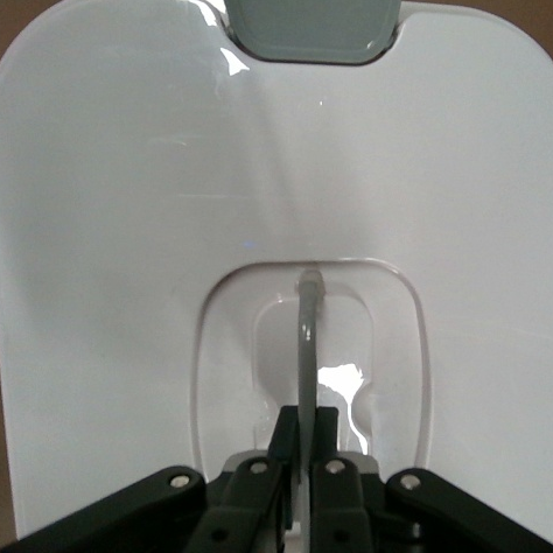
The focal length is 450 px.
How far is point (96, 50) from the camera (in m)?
0.157
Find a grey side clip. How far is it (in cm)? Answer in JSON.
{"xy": [347, 28], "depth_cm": 16.1}
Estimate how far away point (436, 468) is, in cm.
18.5
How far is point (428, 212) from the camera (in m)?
0.175
